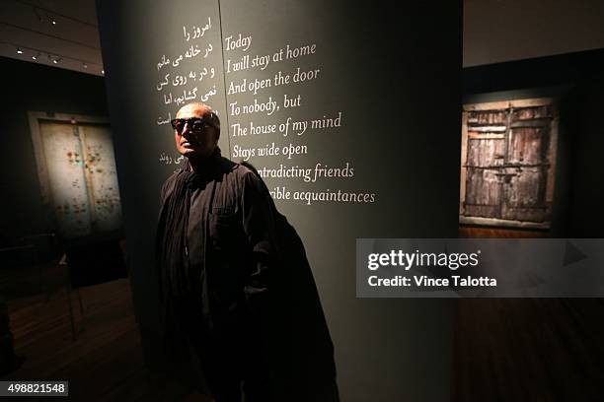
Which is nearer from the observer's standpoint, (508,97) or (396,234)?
(396,234)

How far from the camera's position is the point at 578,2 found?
3162mm

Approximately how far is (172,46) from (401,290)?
1.97 m

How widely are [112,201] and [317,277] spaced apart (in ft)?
19.7

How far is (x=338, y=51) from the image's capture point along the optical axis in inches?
55.4

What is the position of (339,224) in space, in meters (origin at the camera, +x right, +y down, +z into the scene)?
(0.20, 0.12, 1.55)

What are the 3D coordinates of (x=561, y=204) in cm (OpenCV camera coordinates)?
(487, 6, 564)

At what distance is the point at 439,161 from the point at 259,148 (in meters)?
0.92

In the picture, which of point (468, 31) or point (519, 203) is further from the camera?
point (519, 203)

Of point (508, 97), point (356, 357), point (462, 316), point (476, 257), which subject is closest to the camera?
point (356, 357)

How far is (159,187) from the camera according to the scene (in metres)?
2.13

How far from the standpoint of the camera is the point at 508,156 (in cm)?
590

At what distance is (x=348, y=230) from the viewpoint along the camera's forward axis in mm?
1534

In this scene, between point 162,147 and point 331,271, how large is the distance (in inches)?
55.6

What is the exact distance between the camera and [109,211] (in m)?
6.13

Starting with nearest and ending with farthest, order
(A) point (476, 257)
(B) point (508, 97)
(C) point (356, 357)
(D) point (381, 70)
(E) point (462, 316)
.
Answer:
(D) point (381, 70)
(C) point (356, 357)
(E) point (462, 316)
(A) point (476, 257)
(B) point (508, 97)

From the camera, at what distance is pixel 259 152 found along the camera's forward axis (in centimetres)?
167

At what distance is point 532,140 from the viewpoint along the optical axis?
571 centimetres

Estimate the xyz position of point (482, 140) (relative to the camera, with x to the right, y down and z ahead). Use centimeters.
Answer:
(365, -123, 609)

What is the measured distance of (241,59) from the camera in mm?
1646

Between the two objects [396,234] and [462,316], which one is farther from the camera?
[462,316]

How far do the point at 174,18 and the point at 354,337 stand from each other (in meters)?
2.17

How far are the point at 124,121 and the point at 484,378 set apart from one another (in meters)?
3.22
